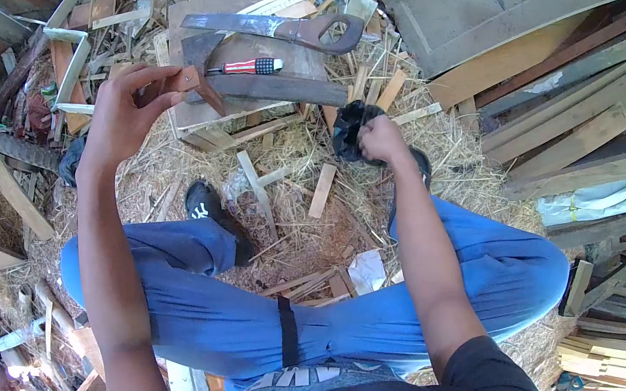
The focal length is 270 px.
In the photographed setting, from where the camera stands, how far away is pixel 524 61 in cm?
47.2

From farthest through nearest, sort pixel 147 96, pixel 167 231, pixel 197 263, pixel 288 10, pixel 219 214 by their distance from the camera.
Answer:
pixel 219 214, pixel 197 263, pixel 167 231, pixel 288 10, pixel 147 96

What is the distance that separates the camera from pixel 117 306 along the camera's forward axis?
20.4 cm

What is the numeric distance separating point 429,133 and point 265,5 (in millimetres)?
584

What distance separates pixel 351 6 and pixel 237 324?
2.923 feet

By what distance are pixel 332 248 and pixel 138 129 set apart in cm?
62.2

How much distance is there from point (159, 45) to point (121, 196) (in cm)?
52.8

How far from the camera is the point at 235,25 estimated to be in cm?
40.8

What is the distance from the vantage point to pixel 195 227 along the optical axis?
52.0 centimetres

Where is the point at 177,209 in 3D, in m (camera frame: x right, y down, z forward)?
(-0.403, 0.043, 0.718)

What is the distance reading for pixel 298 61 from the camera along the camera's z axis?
1.426 ft

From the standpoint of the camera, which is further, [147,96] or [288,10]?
[288,10]

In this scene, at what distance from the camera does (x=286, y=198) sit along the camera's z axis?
71.5cm

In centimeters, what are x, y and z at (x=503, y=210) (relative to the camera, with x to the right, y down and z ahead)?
(66.8, 5.5, 75.2)

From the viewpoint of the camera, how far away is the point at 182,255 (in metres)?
0.470

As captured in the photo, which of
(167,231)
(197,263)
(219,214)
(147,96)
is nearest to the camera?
(147,96)

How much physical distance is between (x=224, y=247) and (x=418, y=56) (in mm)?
788

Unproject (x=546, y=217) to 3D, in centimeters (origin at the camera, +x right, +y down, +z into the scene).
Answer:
(92.5, 9.2, 74.2)

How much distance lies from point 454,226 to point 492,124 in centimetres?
48.3

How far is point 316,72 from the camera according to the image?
441mm

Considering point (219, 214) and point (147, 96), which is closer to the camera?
point (147, 96)

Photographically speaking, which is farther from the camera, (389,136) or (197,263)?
(197,263)

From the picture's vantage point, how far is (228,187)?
71.3 centimetres
